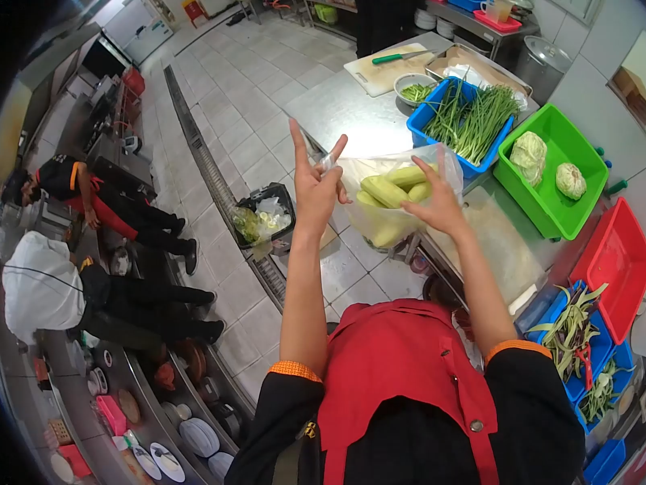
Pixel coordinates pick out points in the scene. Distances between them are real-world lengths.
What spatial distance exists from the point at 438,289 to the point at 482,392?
1093 mm

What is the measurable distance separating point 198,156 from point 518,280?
2571 millimetres

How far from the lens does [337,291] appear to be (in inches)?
59.90

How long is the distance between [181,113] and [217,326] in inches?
96.42

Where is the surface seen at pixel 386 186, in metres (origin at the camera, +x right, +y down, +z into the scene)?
(0.134, -0.121, 0.514)

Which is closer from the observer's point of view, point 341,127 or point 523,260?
point 523,260

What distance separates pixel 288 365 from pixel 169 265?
6.007 feet

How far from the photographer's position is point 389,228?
51.0 centimetres

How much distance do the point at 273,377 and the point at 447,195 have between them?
0.430 m

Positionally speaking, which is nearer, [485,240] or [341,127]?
[485,240]

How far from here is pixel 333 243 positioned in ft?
5.176

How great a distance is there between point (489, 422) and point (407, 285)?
126.7cm

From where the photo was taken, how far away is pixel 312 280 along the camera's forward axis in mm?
362

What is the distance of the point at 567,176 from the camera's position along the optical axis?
45.6 centimetres

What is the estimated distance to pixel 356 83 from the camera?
746mm

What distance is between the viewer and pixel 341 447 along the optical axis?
180mm

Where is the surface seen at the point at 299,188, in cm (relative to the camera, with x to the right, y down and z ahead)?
(-3.3, -7.4, 33.7)

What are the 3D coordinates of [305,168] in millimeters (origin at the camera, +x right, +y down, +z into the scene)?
(-25, -101, 333)

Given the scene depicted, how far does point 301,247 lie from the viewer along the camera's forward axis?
34.7cm

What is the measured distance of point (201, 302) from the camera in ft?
5.606
